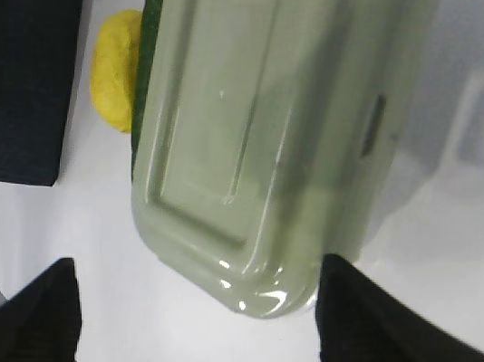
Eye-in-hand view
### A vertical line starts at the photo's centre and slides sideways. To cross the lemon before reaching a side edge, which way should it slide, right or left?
left

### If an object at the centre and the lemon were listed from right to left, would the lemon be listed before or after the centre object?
after

